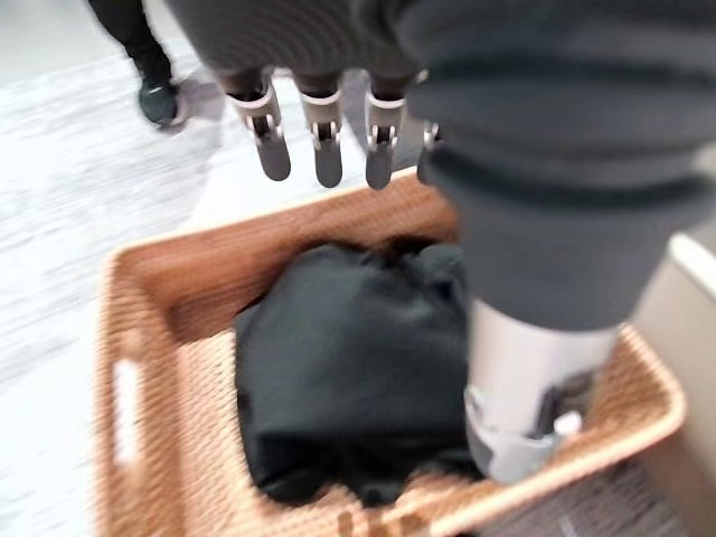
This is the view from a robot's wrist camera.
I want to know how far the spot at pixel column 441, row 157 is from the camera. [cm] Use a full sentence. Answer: From the lens, the spot at pixel column 441, row 157 is about 6.8 cm away.
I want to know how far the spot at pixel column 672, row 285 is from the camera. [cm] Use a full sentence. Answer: From the lens, the spot at pixel column 672, row 285 is about 29.7 cm away.
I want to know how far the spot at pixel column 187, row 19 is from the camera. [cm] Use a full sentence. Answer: From the lens, the spot at pixel column 187, row 19 is about 6.4 cm away.
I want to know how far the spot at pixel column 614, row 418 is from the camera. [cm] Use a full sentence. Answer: From the lens, the spot at pixel column 614, row 418 is about 31.0 cm away.
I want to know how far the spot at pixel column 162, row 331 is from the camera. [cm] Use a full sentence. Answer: From the lens, the spot at pixel column 162, row 331 is about 34.1 cm away.
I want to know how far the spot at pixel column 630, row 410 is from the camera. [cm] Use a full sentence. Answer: From the lens, the spot at pixel column 630, row 410 is about 29.9 cm away.
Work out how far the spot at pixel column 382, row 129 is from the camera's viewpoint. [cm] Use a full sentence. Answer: The camera is separated from the spot at pixel column 382, row 129 by 14.5 cm.
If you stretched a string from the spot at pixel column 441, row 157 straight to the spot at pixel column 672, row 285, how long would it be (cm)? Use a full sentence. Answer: The direct distance between the spot at pixel column 441, row 157 and the spot at pixel column 672, row 285 works out to 33.8 cm.
